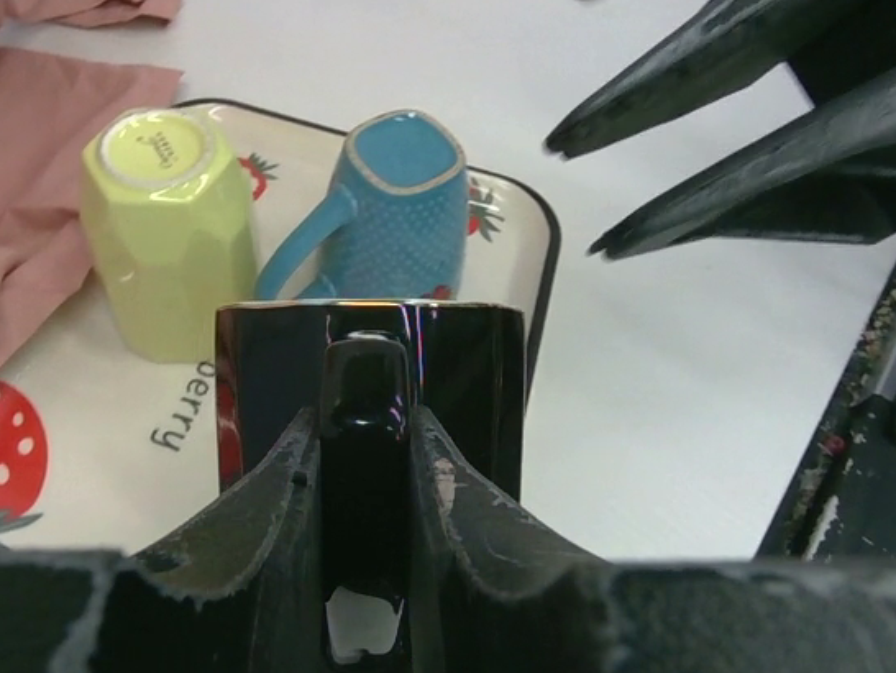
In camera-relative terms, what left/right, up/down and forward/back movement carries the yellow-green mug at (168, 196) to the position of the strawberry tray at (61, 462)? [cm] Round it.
left: 7 centimetres, down: 12 centimetres and forward: 5 centimetres
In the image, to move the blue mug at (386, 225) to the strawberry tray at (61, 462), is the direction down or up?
down
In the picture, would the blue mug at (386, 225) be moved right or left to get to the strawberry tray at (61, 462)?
left
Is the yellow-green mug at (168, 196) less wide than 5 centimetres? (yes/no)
no
